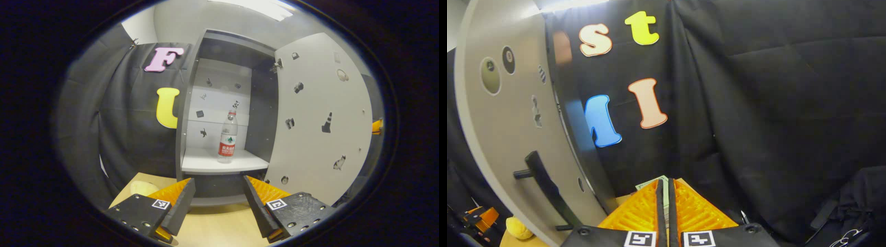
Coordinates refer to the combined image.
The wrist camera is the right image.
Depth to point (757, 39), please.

69.7cm

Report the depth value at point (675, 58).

101.1cm

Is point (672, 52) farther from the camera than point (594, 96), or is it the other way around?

point (672, 52)

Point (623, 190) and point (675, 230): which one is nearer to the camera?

point (675, 230)

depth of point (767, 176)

87.5cm

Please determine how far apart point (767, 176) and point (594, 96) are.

108.0cm

